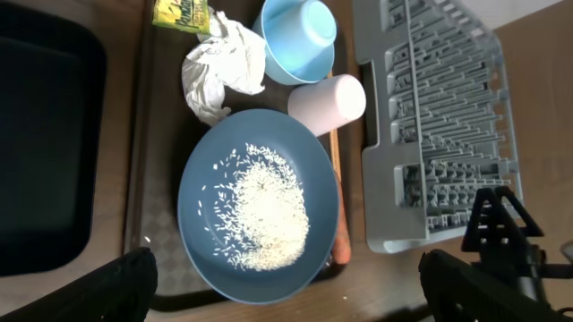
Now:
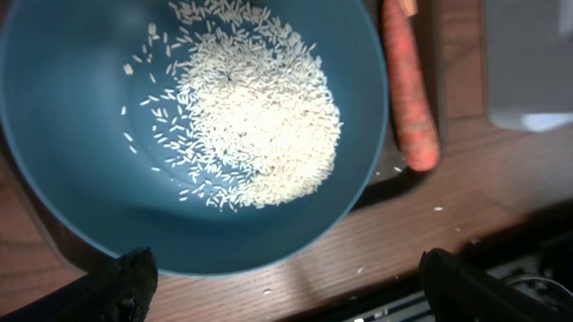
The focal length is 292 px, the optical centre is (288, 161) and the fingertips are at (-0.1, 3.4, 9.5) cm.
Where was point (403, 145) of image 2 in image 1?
[334, 246]
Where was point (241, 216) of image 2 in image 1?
[247, 274]
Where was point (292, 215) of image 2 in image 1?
[277, 278]
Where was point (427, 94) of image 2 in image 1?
[346, 220]
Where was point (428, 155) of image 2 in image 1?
[346, 253]
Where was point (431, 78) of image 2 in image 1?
[348, 214]
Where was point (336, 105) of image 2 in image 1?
[307, 215]
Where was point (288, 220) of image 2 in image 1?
[275, 281]
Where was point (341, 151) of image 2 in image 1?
[308, 241]
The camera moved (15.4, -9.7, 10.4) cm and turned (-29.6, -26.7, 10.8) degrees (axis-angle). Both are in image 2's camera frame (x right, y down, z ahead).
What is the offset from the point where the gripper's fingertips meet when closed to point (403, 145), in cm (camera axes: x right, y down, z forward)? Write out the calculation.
In image 1: (334, 246)
Lens distortion: small
With the camera's turn undone = (334, 246) rotated by (29.6, 26.7, -10.8) degrees = (503, 63)
Shift in x = 503 - 403 = 100 px
Pixels from centre = 503 - 288 = 215 px
Depth = (focal length * move right - pixels from centre * move ahead) / shift = (292 * 15.4 - 215 * 10.4) / 100 = (4496.8 - 2236) / 100 = 2260.8 / 100 = 22.6 cm
Right of the camera = (x - centre x) * depth / focal length = (403 - 288) * 22.6 / 292 = 8.9 cm
Down from the camera = (y - centre y) * depth / focal length = (145 - 161) * 22.6 / 292 = -1.2 cm
From the fingertips = (right, down, depth) - fingertips = (8.9, -1.2, 22.6) - (-0.1, 3.4, 9.5) = (9.0, -4.6, 13.1) cm
Between the fingers? no
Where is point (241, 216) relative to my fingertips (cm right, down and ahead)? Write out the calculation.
In image 1: (247, 274)
Lens distortion: small
With the camera's turn undone = (247, 274) rotated by (29.6, 26.7, -10.8) degrees = (395, 110)
Shift in x = 395 - 241 = 154 px
Pixels from centre = 395 - 288 = 107 px
Depth = (focal length * move right - pixels from centre * move ahead) / shift = (292 * 15.4 - 107 * 10.4) / 154 = (4496.8 - 1112.8) / 154 = 3384 / 154 = 22.0 cm
Right of the camera = (x - centre x) * depth / focal length = (241 - 288) * 22.0 / 292 = -3.5 cm
Down from the camera = (y - centre y) * depth / focal length = (216 - 161) * 22.0 / 292 = 4.1 cm
From the fingertips = (right, down, depth) - fingertips = (-3.5, 4.1, 22.0) - (-0.1, 3.4, 9.5) = (-3.4, 0.7, 12.5) cm
Between the fingers? no
